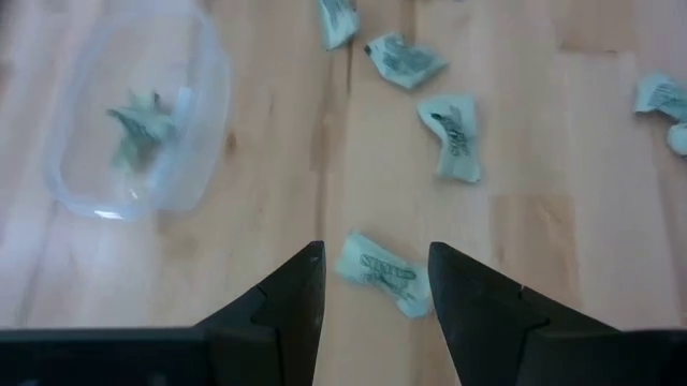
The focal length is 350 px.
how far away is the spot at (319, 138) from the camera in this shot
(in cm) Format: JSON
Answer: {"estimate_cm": 24}
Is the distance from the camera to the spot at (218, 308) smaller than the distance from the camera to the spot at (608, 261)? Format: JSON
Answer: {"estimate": false}
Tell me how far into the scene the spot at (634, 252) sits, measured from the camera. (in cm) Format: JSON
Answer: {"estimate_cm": 18}
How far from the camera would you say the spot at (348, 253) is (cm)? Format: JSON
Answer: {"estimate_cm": 21}
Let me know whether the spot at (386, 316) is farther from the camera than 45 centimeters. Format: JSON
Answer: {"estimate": false}
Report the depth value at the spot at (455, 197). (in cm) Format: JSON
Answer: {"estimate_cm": 21}
